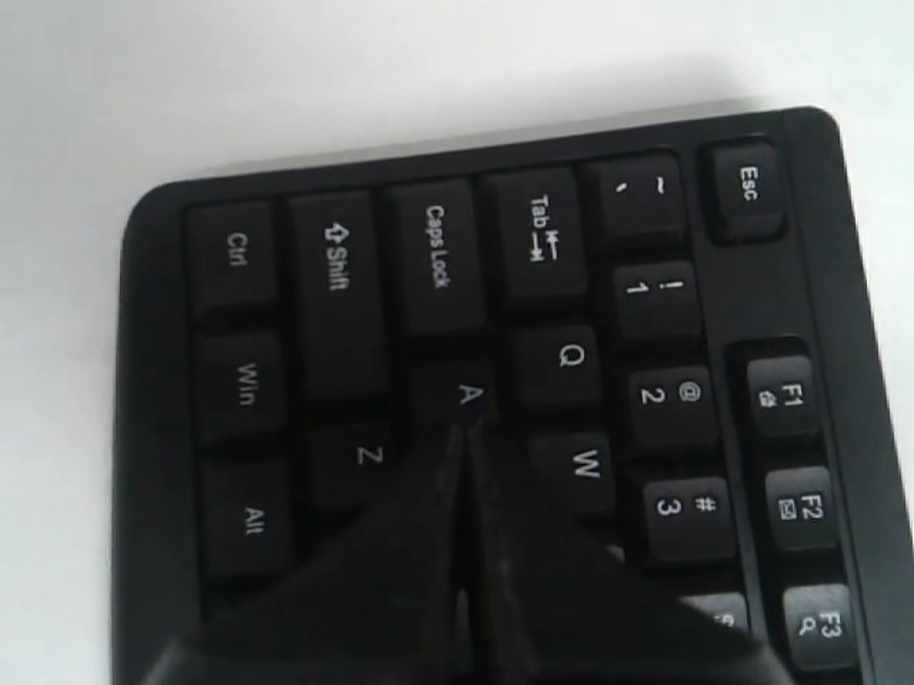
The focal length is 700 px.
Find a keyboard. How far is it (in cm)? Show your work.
Pixel: (639, 298)
Endpoints: (116, 396), (884, 396)
Span in pixels = 884 - 116 = 768 px
Physical span ≈ 14.0 cm
Depth = focal length * physical span / span in pixels = 700 * 14.0 / 768 = 12.8 cm
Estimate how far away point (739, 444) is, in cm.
12.4
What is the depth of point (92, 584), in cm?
14.2
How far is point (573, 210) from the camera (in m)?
0.130
